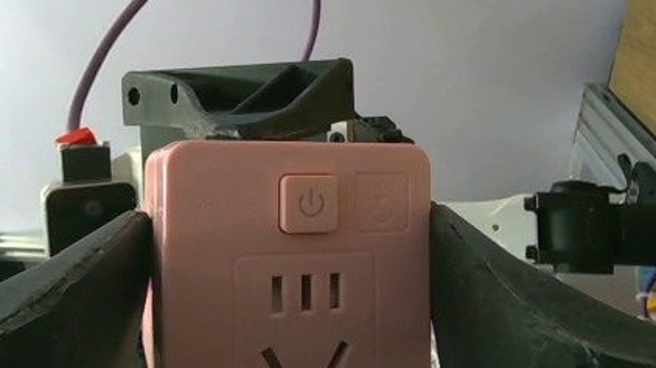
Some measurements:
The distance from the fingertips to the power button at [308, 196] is 0.03m.
